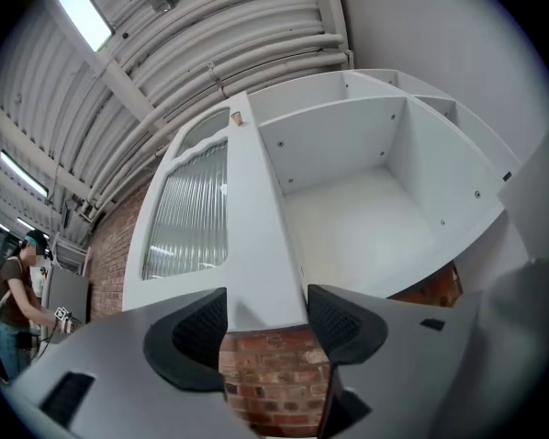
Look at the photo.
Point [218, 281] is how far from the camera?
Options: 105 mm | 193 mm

105 mm

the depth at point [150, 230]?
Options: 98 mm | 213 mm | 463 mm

213 mm

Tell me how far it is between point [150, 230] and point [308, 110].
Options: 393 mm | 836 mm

393 mm

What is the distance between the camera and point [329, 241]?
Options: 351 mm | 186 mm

351 mm

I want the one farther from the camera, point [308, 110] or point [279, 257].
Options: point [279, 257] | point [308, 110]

point [308, 110]

